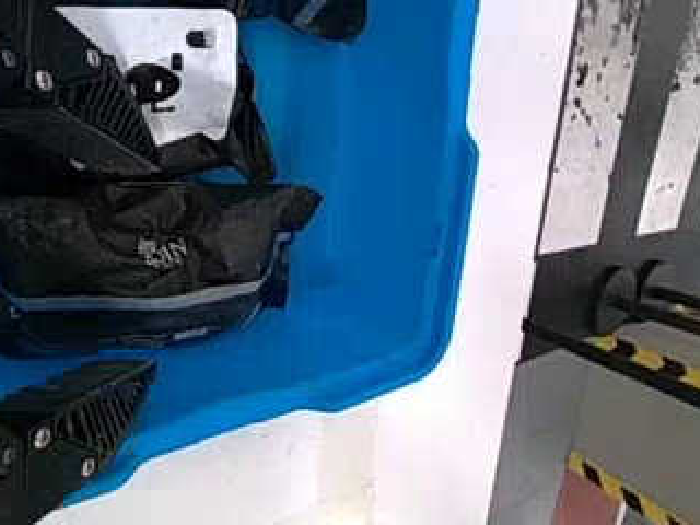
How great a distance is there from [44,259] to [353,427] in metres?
0.243

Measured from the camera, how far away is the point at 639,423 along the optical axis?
7.065 feet

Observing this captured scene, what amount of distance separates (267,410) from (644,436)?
8.044 feet

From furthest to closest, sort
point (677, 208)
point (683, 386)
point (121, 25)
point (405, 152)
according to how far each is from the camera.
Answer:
point (677, 208)
point (683, 386)
point (405, 152)
point (121, 25)

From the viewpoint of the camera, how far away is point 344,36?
235 millimetres

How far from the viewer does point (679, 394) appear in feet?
4.326

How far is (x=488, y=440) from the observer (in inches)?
17.67

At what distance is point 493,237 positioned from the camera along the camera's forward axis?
368 millimetres

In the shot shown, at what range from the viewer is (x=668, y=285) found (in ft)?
8.485

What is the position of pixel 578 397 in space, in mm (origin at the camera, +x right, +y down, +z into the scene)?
(1085, 643, 2328)

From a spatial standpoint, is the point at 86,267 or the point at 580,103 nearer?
the point at 86,267

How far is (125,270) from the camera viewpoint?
0.545 feet

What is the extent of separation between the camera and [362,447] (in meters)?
0.346

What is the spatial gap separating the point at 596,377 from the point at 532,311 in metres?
0.680

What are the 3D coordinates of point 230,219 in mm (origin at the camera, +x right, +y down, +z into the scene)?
(-47, -17, 185)

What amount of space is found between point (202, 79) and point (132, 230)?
0.061m

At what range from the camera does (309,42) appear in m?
0.245

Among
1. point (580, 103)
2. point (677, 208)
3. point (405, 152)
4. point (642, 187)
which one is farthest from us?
point (677, 208)

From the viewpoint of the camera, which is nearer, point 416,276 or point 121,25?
point 121,25

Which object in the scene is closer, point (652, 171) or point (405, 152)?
point (405, 152)

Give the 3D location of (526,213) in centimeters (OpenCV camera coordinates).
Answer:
(13.9, -3.9, 38.6)

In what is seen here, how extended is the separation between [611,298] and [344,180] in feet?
7.445

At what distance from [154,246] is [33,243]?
0.131ft
